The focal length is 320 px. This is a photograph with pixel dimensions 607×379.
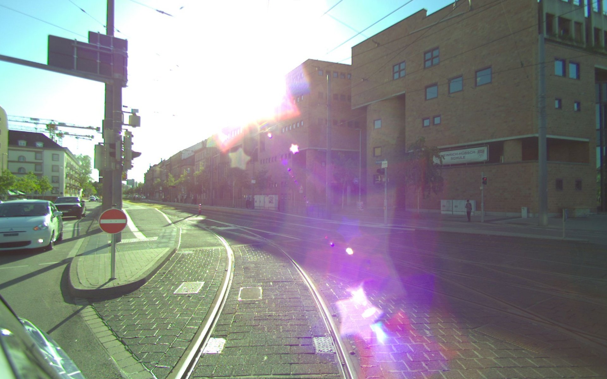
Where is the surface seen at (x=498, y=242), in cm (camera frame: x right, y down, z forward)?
(658, 172, 1039)

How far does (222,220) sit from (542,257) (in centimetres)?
1591

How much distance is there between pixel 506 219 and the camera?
925 inches

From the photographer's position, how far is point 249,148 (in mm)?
67662

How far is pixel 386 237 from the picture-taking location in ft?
39.0

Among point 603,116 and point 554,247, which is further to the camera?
point 603,116

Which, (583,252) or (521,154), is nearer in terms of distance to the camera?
(583,252)

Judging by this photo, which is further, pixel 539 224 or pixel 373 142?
pixel 373 142

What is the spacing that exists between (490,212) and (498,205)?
0.88 metres

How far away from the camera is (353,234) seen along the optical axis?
41.0ft

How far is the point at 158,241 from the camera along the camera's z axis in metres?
10.1

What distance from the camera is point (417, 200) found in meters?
33.7

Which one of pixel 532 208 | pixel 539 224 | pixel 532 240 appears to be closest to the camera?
pixel 532 240

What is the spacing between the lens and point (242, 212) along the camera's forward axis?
87.7 ft

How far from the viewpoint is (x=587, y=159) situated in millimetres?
27374

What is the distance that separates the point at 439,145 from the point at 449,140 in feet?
3.34

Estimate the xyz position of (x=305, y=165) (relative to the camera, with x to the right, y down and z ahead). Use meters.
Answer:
(1.02, -3.66, 50.77)

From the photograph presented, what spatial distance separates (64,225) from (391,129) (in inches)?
1314

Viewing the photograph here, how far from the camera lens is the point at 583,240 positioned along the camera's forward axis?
10.3 metres

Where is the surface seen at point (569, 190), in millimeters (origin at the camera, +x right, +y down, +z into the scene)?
(22475, 188, 26165)

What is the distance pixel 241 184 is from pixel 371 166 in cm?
2889

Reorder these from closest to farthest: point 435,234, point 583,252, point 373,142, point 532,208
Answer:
point 583,252 < point 435,234 < point 532,208 < point 373,142

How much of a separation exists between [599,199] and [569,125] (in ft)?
23.0
